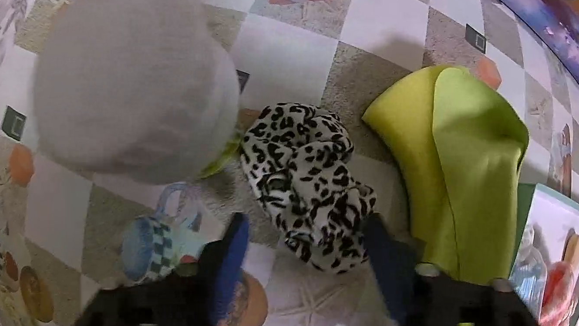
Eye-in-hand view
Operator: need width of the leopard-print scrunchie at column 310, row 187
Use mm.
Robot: Looks like 46 mm.
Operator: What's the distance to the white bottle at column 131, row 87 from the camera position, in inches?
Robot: I'd estimate 1.7 in.
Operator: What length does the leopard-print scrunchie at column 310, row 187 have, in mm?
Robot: around 94 mm
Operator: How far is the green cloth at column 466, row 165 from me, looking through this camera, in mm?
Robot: Its depth is about 119 mm.
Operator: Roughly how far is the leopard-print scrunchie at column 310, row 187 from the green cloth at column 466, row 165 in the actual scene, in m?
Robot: Somewhere around 0.081 m.
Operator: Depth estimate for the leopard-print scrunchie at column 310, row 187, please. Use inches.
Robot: Approximately 4.5 in.
